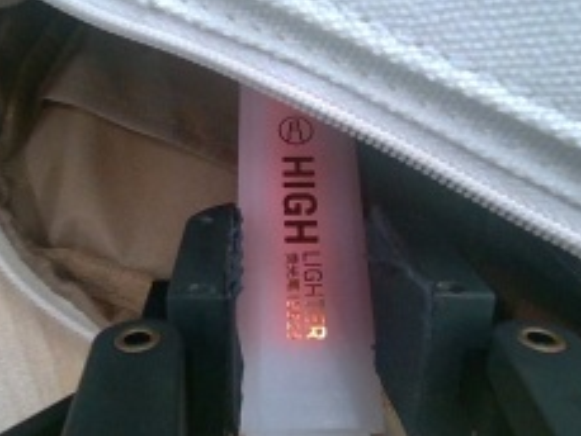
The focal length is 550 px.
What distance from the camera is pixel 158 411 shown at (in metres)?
0.053

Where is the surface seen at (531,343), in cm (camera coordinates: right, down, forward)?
(2.8, 1.5, 6.7)

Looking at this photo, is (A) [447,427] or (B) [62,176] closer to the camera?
(A) [447,427]

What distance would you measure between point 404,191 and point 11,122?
9.6 cm

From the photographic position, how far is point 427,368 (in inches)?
2.77

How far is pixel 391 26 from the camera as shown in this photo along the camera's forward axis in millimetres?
69

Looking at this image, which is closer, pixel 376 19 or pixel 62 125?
pixel 376 19

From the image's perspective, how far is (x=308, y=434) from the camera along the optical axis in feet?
0.269

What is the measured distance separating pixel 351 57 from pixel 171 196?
0.236ft

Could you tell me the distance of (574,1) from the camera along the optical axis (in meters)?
0.062

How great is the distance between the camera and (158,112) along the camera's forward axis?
13.7 cm

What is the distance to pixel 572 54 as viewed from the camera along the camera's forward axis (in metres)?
0.064

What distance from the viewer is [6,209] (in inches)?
4.83

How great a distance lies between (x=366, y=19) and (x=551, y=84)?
0.023 m

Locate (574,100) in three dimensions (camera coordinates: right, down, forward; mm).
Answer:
(33, -14, 66)

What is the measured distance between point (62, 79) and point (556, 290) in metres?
0.127
